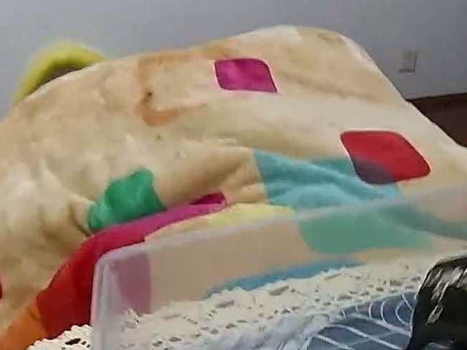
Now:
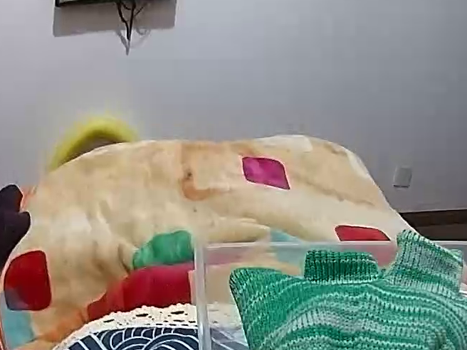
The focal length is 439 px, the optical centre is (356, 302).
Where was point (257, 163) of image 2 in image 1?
[234, 66]
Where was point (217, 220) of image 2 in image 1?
[186, 149]
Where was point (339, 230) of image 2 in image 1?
[348, 140]
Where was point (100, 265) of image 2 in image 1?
[50, 235]
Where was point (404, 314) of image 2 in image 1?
out of view
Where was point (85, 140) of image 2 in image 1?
[47, 75]
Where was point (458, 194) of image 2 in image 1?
out of view
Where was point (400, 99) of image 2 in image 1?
out of view
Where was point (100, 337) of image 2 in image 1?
out of view
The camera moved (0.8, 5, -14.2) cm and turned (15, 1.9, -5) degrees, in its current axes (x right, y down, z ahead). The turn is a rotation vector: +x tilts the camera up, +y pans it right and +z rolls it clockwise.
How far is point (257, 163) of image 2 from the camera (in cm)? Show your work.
In image 1: (234, 66)
Lens distortion: too large to triangulate
Depth by eye: about 77.1 cm
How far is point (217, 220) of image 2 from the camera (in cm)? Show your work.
In image 1: (186, 149)
Lens distortion: too large to triangulate
Depth by eye: about 61.3 cm
